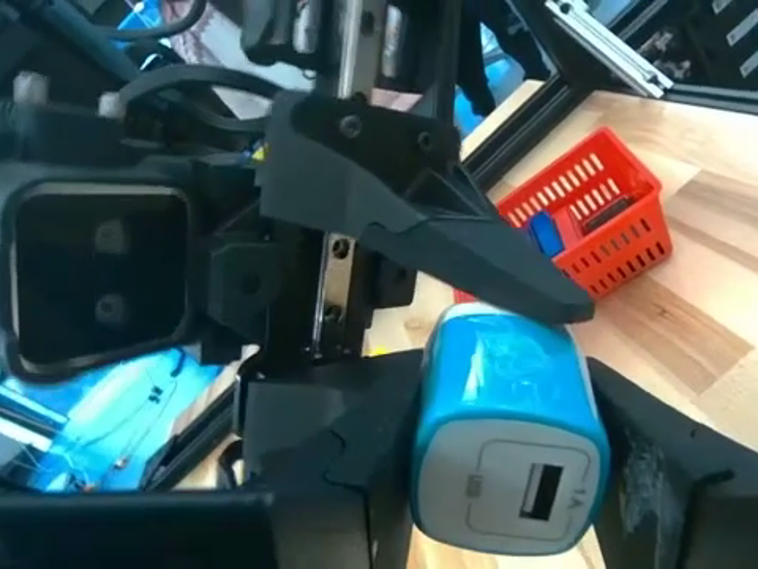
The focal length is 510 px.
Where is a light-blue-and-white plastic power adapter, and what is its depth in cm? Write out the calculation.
Location: (509, 473)
Edges: (420, 420), (607, 443)
Span in pixels = √((607 - 420)² + (443 - 420)²) = 188 px
Real span ≈ 2.7 cm
Distance from the camera = focal length · real span / span in pixels = 510 · 2.7 / 188 = 7.3 cm
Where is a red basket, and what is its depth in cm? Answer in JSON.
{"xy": [597, 174], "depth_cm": 39.6}
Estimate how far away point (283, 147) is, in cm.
11.5
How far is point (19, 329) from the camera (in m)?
0.107
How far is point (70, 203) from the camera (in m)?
0.112
